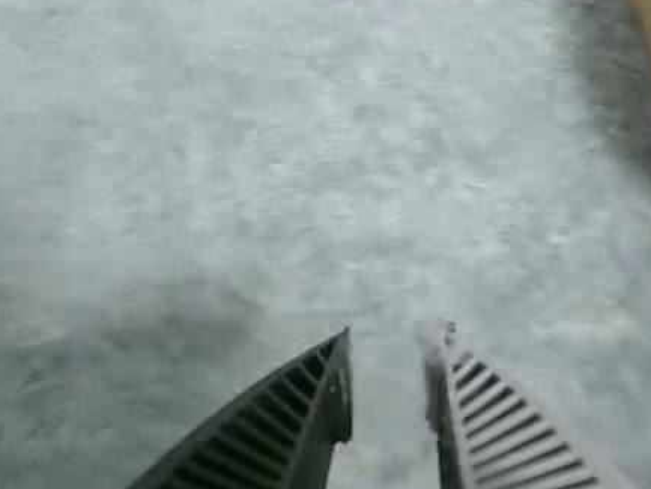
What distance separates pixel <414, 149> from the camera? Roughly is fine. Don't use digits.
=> twenty-four centimetres
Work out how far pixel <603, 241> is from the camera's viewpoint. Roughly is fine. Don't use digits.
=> twenty-two centimetres
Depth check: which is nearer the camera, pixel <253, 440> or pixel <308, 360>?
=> pixel <253, 440>
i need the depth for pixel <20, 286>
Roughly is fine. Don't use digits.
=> twenty-three centimetres
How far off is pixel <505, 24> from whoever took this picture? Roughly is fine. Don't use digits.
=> twenty-seven centimetres
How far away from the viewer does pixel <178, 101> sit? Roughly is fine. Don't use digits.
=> twenty-six centimetres
